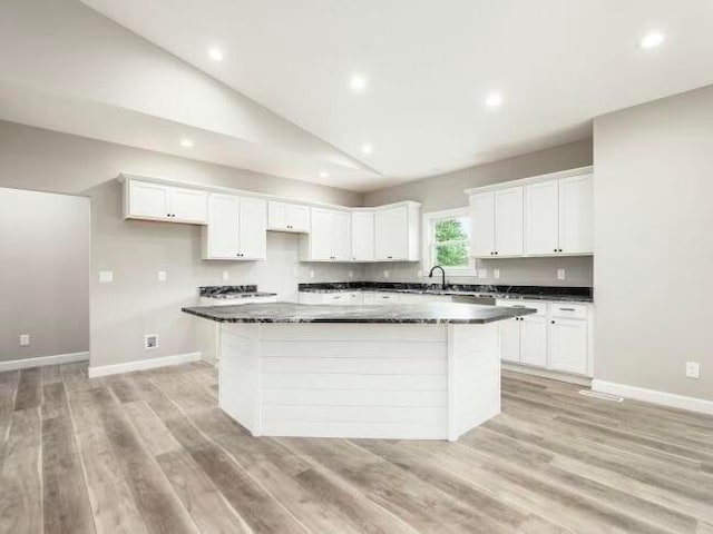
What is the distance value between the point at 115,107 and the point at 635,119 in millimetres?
4778

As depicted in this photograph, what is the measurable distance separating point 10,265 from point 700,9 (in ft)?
23.0

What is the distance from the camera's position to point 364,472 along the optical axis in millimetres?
2240

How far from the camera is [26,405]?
3389mm

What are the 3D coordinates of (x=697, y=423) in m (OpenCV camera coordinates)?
(2.64, 1.21, 2.94)

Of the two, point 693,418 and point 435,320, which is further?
point 693,418

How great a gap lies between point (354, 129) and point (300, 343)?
2.90 metres

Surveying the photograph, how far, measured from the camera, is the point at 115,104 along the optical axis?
3346 mm

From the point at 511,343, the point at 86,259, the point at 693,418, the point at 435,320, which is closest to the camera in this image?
the point at 435,320

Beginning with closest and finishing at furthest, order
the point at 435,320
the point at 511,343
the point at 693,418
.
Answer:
the point at 435,320, the point at 693,418, the point at 511,343

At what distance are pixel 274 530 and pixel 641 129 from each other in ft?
14.1

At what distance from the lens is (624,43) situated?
2.76 metres

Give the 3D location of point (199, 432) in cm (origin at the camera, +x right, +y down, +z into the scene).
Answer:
(-116, 122, 280)

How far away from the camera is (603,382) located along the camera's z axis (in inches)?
146

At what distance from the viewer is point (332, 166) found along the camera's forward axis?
5.27 metres

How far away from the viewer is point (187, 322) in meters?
5.01

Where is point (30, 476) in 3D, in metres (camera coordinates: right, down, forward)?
(-1.90, 1.23, 2.22)

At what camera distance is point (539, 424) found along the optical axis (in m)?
2.91

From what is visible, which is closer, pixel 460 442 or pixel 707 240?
pixel 460 442

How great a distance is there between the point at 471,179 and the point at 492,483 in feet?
14.3

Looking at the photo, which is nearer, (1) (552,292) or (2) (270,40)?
(2) (270,40)

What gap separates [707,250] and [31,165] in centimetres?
642

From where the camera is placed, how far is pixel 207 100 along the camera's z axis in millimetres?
3945
